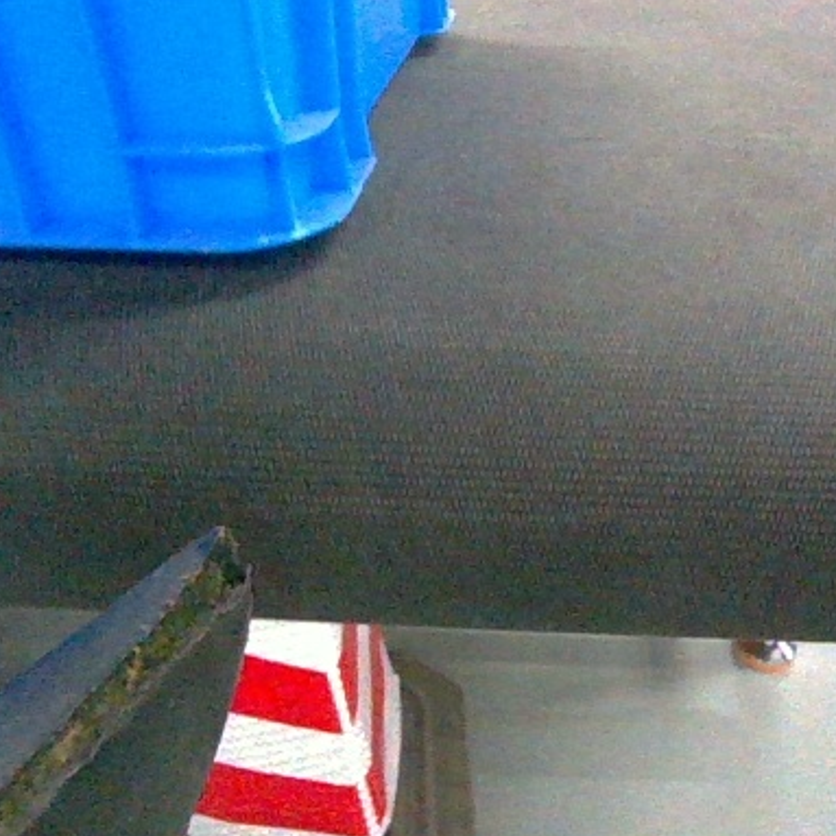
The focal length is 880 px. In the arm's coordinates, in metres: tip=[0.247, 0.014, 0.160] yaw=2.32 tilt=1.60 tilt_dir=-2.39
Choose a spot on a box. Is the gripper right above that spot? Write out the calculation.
Box: at (99, 18)
Spot straight below the gripper: (593, 716)
Gap right in the picture ≈ -0.103 m
Gap up in the picture ≈ 0.120 m
Picture right, in the arm's axes = (cos(yaw), sin(yaw)) = (cos(2.32), sin(2.32)) = (-0.681, 0.732)
Picture up, in the arm's axes = (-sin(yaw), cos(yaw)) = (-0.732, -0.681)
Move = gap right × picture right + gap up × picture up = -0.103 × (-0.681, 0.732) + 0.120 × (-0.732, -0.681) = (-0.018, -0.157) m
New position = tip + move = (0.247, 0.014) + (-0.018, -0.157) = (0.229, -0.143) m
Length of the move = √((-0.018)² + (-0.157)²) = 0.158 m
Lined up (within 0.02 m)? 0.158 ≥ 0.02, so no
